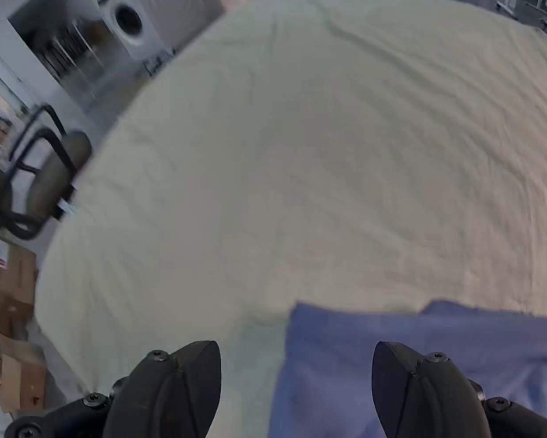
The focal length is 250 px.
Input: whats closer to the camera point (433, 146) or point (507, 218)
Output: point (507, 218)
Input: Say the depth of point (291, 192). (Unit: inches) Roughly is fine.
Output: It's 10 inches away.
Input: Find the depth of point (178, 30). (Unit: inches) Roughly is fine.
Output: It's about 66 inches away.
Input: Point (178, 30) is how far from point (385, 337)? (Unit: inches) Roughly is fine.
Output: approx 96 inches
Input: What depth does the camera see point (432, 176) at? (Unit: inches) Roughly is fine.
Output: I'd estimate 9 inches.
